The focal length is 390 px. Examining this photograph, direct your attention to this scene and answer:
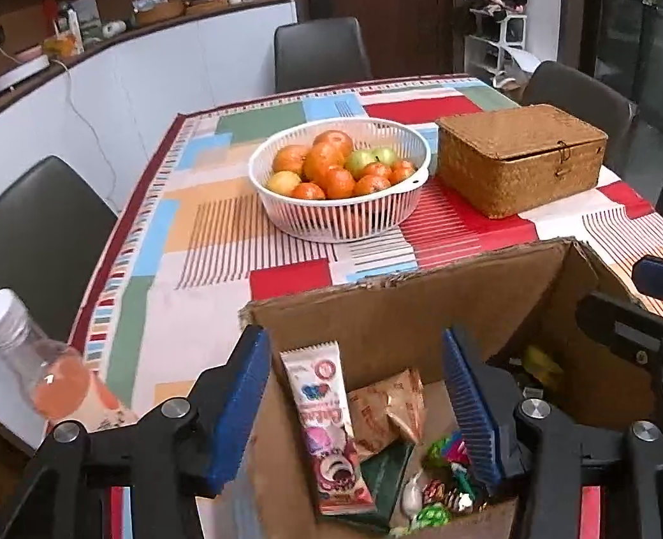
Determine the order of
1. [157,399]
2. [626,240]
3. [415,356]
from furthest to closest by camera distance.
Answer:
[626,240] → [157,399] → [415,356]

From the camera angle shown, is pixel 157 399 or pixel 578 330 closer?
pixel 578 330

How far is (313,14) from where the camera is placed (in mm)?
1909

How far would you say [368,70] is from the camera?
146.3 centimetres

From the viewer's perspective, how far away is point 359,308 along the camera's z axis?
0.243 m

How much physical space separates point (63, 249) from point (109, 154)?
0.956 meters

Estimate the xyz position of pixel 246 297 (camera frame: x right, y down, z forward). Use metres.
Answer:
(-0.099, 0.033, 0.449)

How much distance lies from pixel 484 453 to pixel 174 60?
197.2cm

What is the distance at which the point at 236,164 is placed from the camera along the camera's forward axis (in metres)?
0.715

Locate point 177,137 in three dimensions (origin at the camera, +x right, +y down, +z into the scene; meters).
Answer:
(-0.383, -0.315, 0.872)

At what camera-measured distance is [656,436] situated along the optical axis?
2.40 inches

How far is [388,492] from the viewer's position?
0.249 metres

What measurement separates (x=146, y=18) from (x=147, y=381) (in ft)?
6.057

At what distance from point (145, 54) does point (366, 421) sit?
1909 mm

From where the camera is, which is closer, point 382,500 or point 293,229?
point 382,500

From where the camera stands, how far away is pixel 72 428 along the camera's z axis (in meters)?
0.073

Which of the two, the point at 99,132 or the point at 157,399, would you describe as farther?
the point at 99,132

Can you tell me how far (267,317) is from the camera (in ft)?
0.770

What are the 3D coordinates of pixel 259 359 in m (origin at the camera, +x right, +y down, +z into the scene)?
(-0.023, 0.028, 0.119)

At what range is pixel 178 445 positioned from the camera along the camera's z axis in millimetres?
77

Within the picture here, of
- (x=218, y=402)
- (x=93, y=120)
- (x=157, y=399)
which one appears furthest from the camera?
(x=93, y=120)

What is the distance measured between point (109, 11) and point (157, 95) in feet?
2.093
